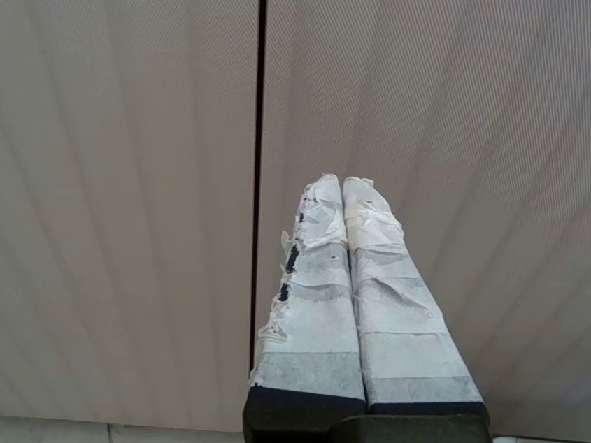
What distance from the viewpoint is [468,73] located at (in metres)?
0.435

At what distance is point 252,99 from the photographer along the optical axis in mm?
457

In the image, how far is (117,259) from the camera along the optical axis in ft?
2.013

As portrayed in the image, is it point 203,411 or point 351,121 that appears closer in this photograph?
point 351,121

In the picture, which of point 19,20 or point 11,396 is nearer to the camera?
point 19,20

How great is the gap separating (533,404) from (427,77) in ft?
2.174

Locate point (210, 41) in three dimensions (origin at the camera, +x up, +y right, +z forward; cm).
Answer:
(16.8, -7.9, 42.1)

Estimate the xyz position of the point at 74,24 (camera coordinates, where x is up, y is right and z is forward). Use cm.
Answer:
(18.0, -20.2, 41.4)

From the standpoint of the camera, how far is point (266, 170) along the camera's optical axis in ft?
1.685

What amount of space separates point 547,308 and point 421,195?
1.001ft

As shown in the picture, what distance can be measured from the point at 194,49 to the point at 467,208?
357mm

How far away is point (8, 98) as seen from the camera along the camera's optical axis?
1.522 ft

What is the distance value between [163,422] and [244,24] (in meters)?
0.779

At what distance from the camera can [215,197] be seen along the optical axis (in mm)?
540

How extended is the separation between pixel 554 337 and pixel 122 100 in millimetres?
709

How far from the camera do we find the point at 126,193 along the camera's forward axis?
0.540 meters

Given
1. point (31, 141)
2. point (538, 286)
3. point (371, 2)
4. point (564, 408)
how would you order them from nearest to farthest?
1. point (371, 2)
2. point (31, 141)
3. point (538, 286)
4. point (564, 408)

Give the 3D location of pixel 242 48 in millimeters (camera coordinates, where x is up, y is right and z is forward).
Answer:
(162, -50, 424)

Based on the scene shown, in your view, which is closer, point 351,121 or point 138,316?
point 351,121

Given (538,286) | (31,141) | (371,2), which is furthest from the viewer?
(538,286)

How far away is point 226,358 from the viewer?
0.770m

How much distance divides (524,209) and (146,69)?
1.489 ft

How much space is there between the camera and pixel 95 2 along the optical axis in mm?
401
